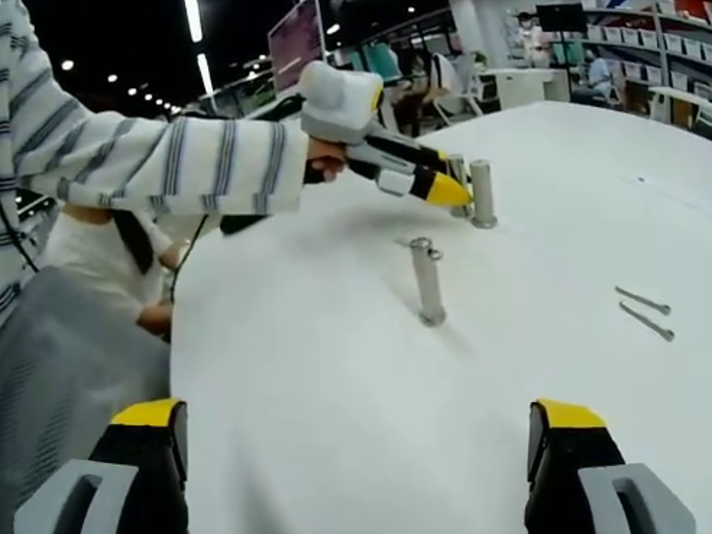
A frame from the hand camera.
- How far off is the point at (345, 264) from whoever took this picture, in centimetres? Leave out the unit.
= 30.1
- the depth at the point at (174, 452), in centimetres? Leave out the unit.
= 7.0
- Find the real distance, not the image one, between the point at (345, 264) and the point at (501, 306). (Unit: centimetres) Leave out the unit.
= 15.5
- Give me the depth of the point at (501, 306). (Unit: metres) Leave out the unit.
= 0.200
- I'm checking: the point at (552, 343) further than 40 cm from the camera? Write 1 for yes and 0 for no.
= 0
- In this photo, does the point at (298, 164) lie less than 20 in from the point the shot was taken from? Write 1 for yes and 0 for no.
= 1
